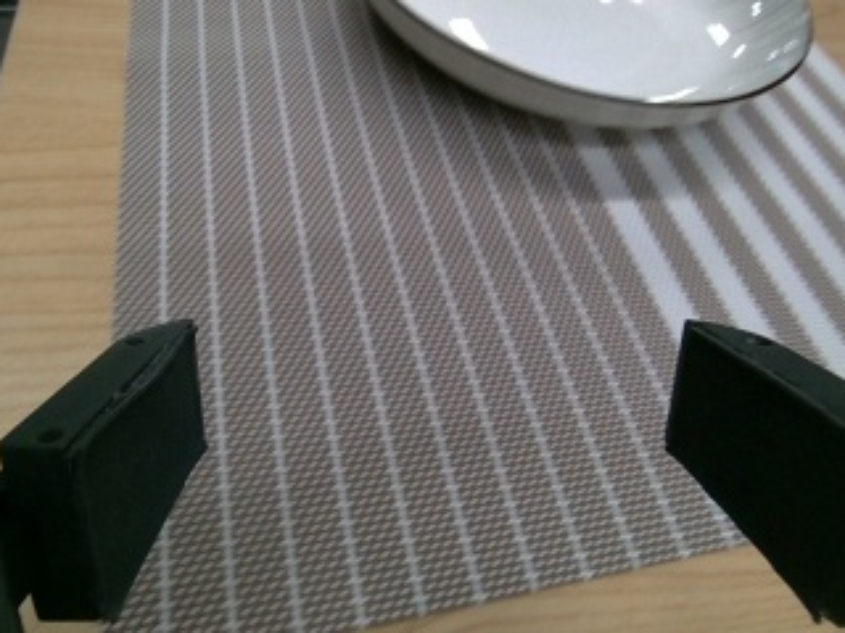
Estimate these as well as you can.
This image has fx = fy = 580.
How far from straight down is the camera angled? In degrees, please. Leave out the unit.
34
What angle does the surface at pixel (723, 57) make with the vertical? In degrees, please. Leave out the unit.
41
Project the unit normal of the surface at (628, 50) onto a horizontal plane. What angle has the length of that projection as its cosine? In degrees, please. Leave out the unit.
90
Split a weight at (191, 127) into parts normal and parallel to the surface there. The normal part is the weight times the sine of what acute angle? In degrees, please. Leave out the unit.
89
